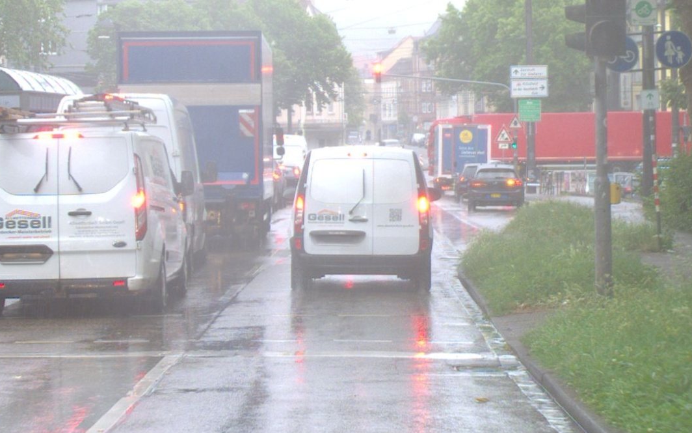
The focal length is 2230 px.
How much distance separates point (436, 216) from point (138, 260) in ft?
17.0

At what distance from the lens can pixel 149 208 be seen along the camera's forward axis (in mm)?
22952

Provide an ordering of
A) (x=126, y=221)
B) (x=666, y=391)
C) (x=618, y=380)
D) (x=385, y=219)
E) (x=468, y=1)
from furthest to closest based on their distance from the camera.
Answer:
1. (x=385, y=219)
2. (x=126, y=221)
3. (x=468, y=1)
4. (x=618, y=380)
5. (x=666, y=391)

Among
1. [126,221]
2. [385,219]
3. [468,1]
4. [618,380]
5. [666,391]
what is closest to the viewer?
[666,391]

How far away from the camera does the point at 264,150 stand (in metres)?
39.3

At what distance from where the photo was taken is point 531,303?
2334 cm

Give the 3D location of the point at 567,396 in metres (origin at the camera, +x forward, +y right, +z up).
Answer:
(15.76, 1.56, -1.26)

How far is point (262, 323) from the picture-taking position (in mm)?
39337

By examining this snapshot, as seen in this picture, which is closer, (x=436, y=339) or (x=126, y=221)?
(x=126, y=221)

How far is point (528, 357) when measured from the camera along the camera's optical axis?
63.4 feet

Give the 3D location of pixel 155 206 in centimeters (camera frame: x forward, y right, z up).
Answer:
(2294, -196, 10)

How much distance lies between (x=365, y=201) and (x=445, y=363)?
217cm

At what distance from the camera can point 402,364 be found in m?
26.9

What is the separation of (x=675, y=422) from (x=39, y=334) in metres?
11.9

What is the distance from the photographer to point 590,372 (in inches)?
625

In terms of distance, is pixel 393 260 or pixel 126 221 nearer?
pixel 126 221

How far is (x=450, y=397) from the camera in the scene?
2695 cm

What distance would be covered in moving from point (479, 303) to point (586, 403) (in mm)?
11869

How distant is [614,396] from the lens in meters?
14.5

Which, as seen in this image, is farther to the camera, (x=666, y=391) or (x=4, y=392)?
(x=4, y=392)

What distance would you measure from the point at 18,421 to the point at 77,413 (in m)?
0.60

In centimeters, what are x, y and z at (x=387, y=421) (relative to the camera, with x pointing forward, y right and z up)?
(2687, 51, -245)

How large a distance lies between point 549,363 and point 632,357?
249 cm
